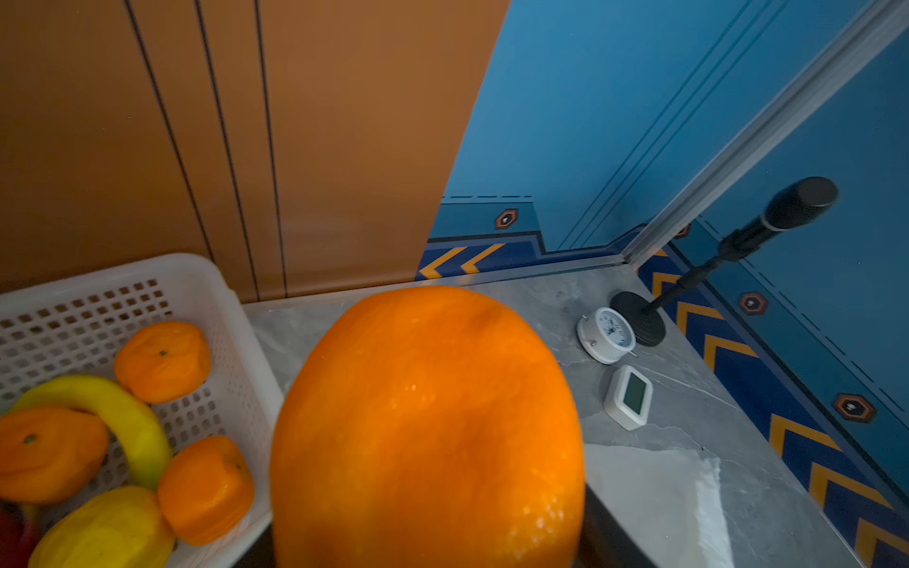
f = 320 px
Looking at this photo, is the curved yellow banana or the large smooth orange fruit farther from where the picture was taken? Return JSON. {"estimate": "curved yellow banana"}
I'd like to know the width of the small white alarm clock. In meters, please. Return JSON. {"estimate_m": 0.094}
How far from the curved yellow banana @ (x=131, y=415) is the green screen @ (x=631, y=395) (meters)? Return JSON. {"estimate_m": 0.613}
